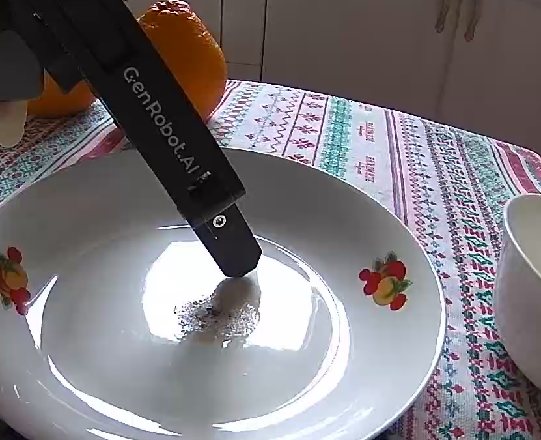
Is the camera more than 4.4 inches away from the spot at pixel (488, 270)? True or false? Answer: true
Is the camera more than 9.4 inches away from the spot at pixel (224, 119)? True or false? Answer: true
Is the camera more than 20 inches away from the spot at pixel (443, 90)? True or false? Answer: true
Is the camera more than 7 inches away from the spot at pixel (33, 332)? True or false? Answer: false
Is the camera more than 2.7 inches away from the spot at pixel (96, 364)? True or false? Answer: true
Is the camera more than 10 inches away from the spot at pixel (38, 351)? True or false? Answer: false
